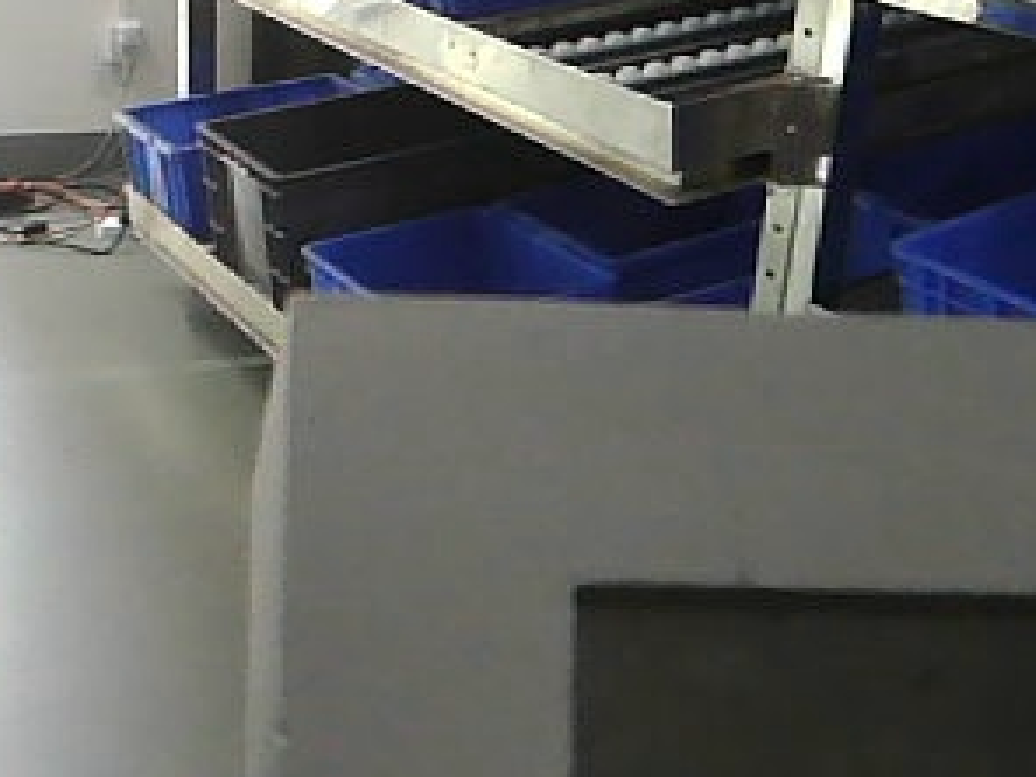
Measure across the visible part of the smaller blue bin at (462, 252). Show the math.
Real size ≈ 39.8 cm
Edge pixels: (306, 252), (572, 252)
Size in the image = 572 − 306 = 266 px
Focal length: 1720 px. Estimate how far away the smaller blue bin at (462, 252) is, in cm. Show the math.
Distance from the camera = focal length × real size ÷ size in the image = 1720 × 39.8 ÷ 266 = 257.4 cm
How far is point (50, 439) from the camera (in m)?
2.804
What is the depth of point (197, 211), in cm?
307.8
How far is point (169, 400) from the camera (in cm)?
297.1
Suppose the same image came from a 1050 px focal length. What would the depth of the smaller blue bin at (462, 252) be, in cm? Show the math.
Distance from the camera = focal length × real size ÷ size in the image = 1050 × 39.8 ÷ 266 = 157.1 cm
